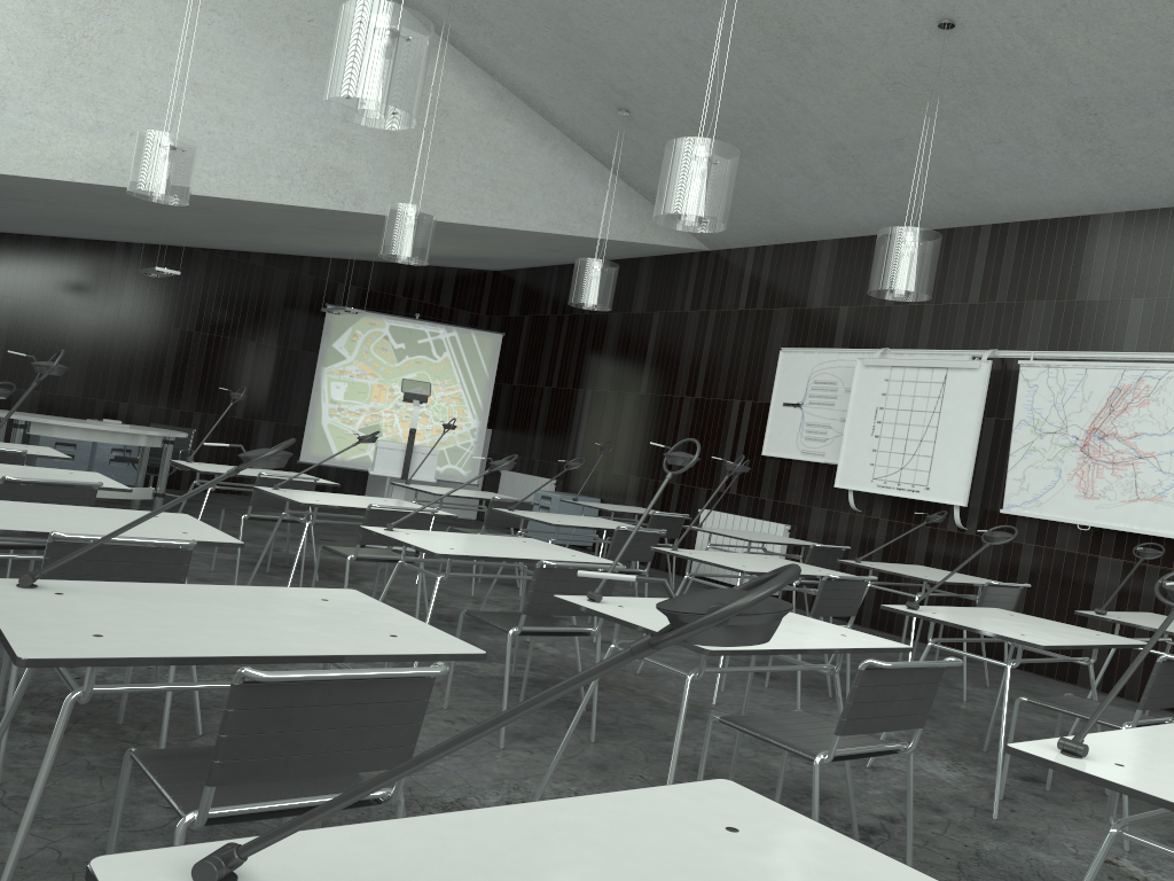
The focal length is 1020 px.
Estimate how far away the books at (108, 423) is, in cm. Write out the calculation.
Edges: (85, 422), (123, 422)
Actual span ≈ 31.5 cm
Span in the image = 123 - 85 = 38 px
Distance from the camera = focal length · actual span / span in the image = 1020 · 31.5 / 38 = 845.5 cm
